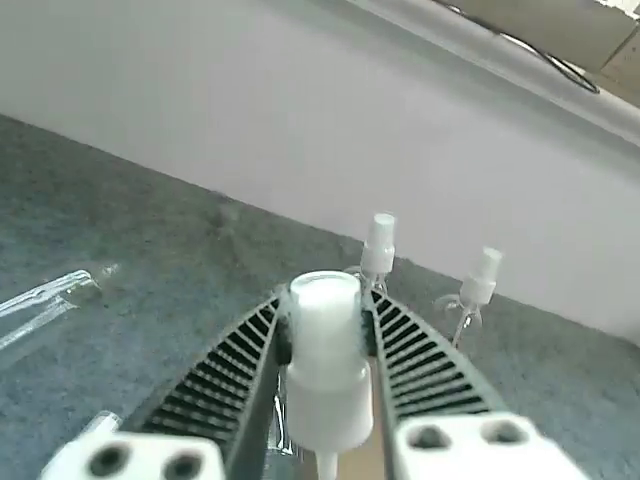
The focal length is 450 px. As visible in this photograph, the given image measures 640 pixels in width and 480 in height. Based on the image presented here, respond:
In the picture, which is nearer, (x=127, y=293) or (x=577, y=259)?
(x=127, y=293)

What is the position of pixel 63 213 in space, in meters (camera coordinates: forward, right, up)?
(0.390, -0.220, 0.022)

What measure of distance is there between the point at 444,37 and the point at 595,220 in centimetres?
28.8

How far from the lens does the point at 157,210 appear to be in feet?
1.459

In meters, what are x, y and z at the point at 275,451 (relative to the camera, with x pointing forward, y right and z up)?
(0.292, -0.028, -0.136)

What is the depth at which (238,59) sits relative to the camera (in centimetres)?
43.3

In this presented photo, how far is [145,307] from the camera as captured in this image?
1.133ft

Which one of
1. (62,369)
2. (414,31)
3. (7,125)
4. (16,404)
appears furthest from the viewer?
(7,125)

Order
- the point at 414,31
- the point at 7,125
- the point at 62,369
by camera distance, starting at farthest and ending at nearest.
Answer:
the point at 7,125, the point at 414,31, the point at 62,369

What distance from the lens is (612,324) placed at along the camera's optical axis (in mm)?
618

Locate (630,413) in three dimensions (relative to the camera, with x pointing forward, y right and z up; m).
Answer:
(0.492, 0.340, -0.190)

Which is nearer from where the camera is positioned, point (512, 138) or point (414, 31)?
point (414, 31)

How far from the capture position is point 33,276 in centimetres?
32.7

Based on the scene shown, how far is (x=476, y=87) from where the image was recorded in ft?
1.474

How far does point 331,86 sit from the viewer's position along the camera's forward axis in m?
0.447

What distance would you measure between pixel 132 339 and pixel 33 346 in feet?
0.194

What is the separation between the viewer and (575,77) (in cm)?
42.7

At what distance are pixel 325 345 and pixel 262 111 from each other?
1.232 feet

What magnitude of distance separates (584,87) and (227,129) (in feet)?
1.152

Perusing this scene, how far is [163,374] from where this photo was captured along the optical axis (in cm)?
30.7

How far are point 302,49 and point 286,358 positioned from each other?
1.220 ft

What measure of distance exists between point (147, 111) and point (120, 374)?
27.5 centimetres

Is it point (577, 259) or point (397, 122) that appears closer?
point (397, 122)
